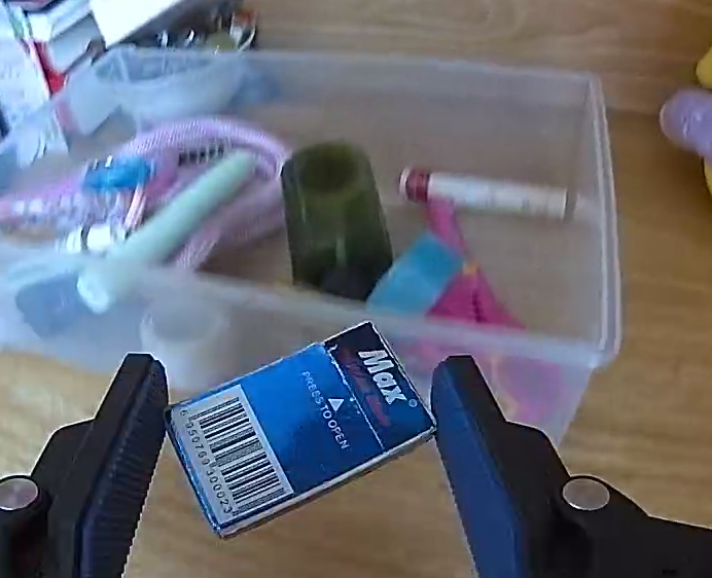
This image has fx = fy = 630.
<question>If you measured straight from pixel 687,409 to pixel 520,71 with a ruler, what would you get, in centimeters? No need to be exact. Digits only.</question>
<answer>16</answer>
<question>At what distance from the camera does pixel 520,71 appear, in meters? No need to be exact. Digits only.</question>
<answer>0.27</answer>
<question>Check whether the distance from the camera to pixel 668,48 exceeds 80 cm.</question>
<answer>No.</answer>
